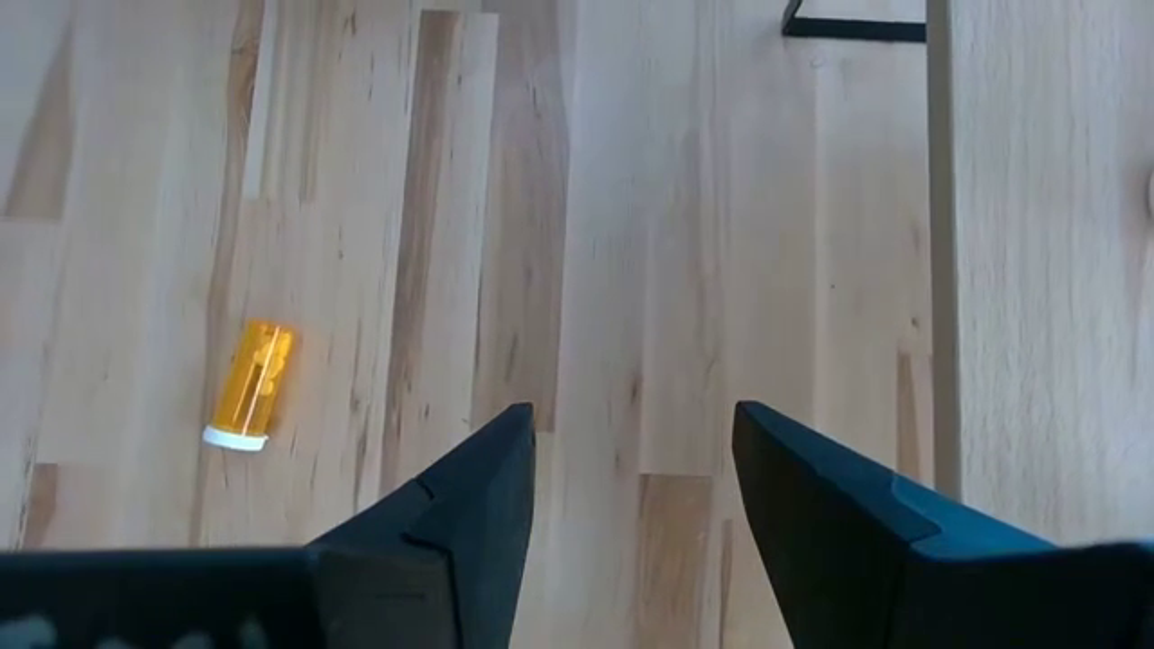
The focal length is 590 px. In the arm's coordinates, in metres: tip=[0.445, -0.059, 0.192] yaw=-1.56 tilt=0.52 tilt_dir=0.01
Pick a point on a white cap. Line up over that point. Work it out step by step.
White cap: at (238, 442)
Spot straight below the gripper: (609, 422)
Error right in the image ~ -0.179 m
Error up in the image ~ -0.011 m
Image right, in the arm's axes = (cos(yaw), sin(yaw)) = (cos(-1.56), sin(-1.56)) = (0.011, -1.000)
Image up, in the arm's axes = (-sin(yaw), cos(yaw)) = (1.000, 0.011)
Move = error right * image right + error up * image up = -0.179 * (0.011, -1.000) + (-0.011) * (1.000, 0.011) = (-0.013, 0.179) m
New position = tip + move = (0.445, -0.059) + (-0.013, 0.179) = (0.432, 0.120) m
Length of the move = sqrt((-0.013)**2 + 0.179**2) = 0.179 m
Lined up to begin with (within 0.02 m)? 0.179 >= 0.02, so no
